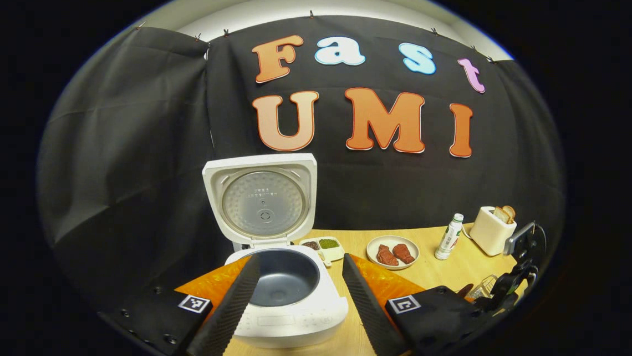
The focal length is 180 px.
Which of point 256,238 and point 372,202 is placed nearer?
point 256,238

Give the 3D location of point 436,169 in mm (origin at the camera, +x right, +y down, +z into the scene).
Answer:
(540, -49, 665)

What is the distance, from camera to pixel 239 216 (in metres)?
0.397

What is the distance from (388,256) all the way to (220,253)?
3.135ft

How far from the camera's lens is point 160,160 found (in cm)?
53.2

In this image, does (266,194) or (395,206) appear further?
(395,206)

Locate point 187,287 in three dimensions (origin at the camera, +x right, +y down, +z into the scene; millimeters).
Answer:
(-77, 76, 67)

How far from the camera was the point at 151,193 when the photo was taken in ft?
1.564

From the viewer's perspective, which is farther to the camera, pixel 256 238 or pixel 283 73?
pixel 283 73

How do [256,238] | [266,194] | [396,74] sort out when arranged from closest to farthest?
[266,194]
[256,238]
[396,74]

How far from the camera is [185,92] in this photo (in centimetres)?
63.3

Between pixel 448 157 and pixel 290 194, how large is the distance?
0.722m

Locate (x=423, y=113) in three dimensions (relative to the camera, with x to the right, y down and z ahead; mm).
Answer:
(472, -323, 624)

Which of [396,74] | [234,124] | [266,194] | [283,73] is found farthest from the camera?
[234,124]

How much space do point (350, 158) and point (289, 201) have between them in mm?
447

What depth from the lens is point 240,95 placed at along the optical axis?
812 mm

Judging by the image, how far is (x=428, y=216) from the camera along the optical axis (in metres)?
0.715

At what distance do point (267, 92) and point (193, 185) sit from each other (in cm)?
65.7

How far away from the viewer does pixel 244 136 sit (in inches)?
34.53

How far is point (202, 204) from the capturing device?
79.9 centimetres

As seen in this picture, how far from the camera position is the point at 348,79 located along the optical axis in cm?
66.7

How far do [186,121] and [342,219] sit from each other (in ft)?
3.192

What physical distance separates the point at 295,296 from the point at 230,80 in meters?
1.159
